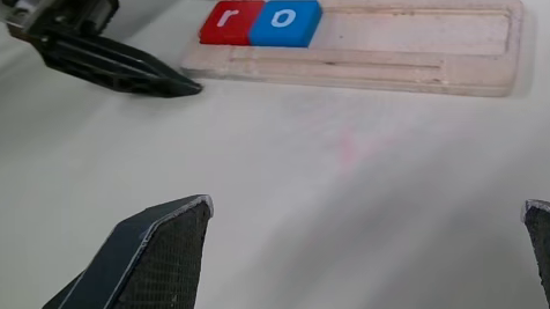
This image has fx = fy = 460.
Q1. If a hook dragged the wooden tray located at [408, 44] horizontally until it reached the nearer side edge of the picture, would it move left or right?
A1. right

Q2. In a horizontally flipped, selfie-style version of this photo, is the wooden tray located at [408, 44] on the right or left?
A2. left

